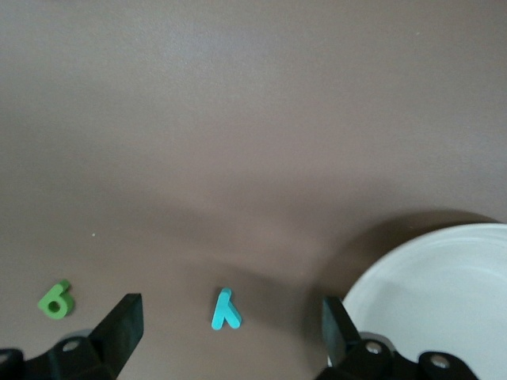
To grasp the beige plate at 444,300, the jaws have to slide right.
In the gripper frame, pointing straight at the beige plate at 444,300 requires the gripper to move down.
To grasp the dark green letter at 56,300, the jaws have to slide left.
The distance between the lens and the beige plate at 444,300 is 23cm.
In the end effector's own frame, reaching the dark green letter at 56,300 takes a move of 16cm to the left, 4cm down and 9cm forward.
